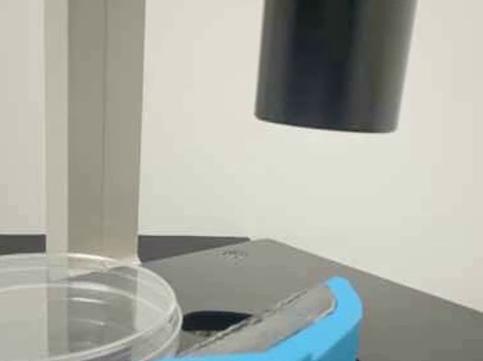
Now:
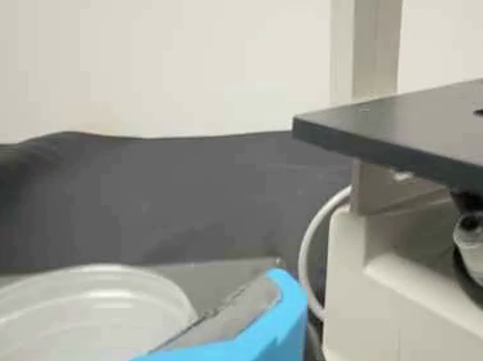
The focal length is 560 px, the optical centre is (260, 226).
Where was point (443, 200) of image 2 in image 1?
out of view
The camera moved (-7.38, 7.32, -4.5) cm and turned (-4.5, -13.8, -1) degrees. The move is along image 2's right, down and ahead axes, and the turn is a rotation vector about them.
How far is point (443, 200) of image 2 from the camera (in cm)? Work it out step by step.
In image 1: out of view, so can't triangulate
Depth ≈ 32.7 cm
